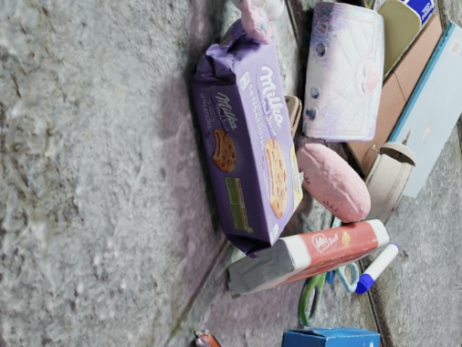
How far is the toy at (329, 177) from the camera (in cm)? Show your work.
Opposite edges: (297, 150), (368, 214)
True size ≈ 10.8 cm
Apparent size = sqrt((368 - 297)^2 + (214 - 150)^2) = 96 px
Focal length ≈ 840 px
Distance from the camera = focal length * true size / apparent size = 840 * 10.8 / 96 = 94.5 cm
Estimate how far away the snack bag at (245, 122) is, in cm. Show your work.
Opposite edges: (229, 28), (268, 247)
True size ≈ 20.7 cm
Apparent size = sqrt((268 - 229)^2 + (247 - 28)^2) = 222 px
Distance from the camera = focal length * true size / apparent size = 840 * 20.7 / 222 = 78.3 cm
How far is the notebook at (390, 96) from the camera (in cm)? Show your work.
Opposite edges: (439, 17), (355, 162)
True size ≈ 22.8 cm
Apparent size = sqrt((439 - 355)^2 + (162 - 17)^2) = 168 px
Distance from the camera = focal length * true size / apparent size = 840 * 22.8 / 168 = 114.0 cm
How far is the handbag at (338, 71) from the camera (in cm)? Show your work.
Opposite edges: (352, 5), (337, 142)
True size ≈ 16.2 cm
Apparent size = sqrt((352 - 337)^2 + (142 - 5)^2) = 138 px
Distance from the camera = focal length * true size / apparent size = 840 * 16.2 / 138 = 98.6 cm
